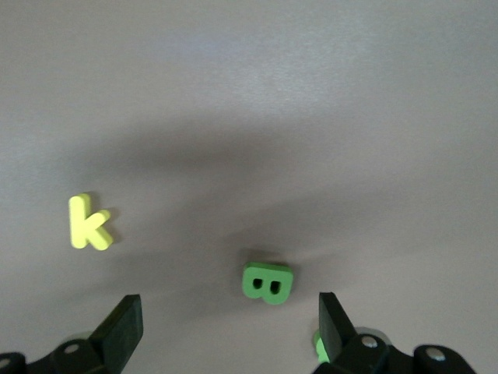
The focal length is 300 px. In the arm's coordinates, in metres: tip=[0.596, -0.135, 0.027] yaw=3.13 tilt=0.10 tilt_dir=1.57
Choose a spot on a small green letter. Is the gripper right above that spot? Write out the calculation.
Small green letter: at (265, 280)
Going straight down, the gripper lands at: (233, 268)
Offset right in the picture ≈ 0.021 m
Offset up in the picture ≈ -0.005 m
Picture right, in the arm's axes = (cos(yaw), sin(yaw)) = (cos(3.13), sin(3.13)) = (-1.000, 0.012)
Picture up, in the arm's axes = (-sin(yaw), cos(yaw)) = (-0.012, -1.000)
Move = offset right · picture right + offset up · picture up = 0.021 · (-1.000, 0.012) + (-0.005) · (-0.012, -1.000) = (-0.021, 0.005) m
New position = tip + move = (0.596, -0.135) + (-0.021, 0.005) = (0.575, -0.130) m
Length of the move = √((-0.021)² + 0.005²) = 0.022 m
Lined up (within 0.02 m)? 0.022 ≥ 0.02, so no
